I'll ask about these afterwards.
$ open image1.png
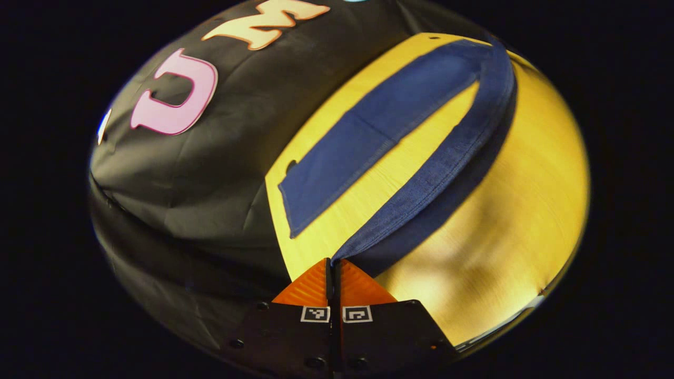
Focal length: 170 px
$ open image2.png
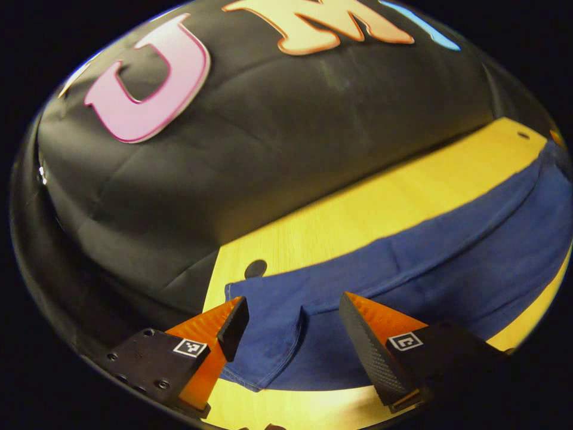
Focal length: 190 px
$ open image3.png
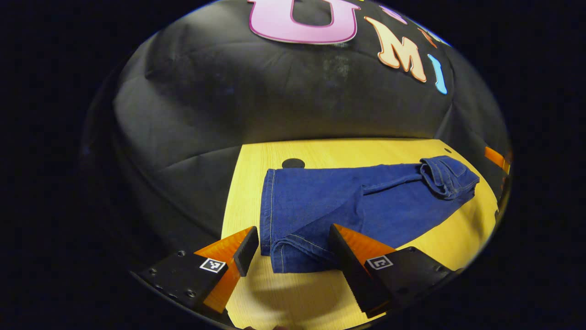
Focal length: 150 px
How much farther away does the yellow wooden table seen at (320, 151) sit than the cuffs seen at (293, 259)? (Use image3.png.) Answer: The yellow wooden table seen at (320, 151) is 27.8 centimetres farther back.
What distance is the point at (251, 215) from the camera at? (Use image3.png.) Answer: The point at (251, 215) sits about 23.1 centimetres away.
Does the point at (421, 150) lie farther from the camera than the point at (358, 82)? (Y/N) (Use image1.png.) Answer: N
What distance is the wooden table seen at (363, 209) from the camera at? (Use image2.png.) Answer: Close to 33.6 centimetres.
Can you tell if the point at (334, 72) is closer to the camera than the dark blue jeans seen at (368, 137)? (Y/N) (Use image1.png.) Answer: N
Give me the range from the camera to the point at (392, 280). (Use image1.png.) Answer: Approximately 19.5 centimetres.
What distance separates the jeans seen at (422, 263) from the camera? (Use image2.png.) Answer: 18.9 centimetres, roughly.
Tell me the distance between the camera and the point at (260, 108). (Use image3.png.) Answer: The camera is 35.9 centimetres from the point at (260, 108).
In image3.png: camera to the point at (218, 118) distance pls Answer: 35.0 centimetres.
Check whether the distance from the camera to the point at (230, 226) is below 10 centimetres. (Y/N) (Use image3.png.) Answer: N
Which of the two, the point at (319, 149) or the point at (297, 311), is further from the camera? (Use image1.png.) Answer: The point at (319, 149) is the farther one.
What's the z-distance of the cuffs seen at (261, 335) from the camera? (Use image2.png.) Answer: It's roughly 22.3 centimetres from the lens.
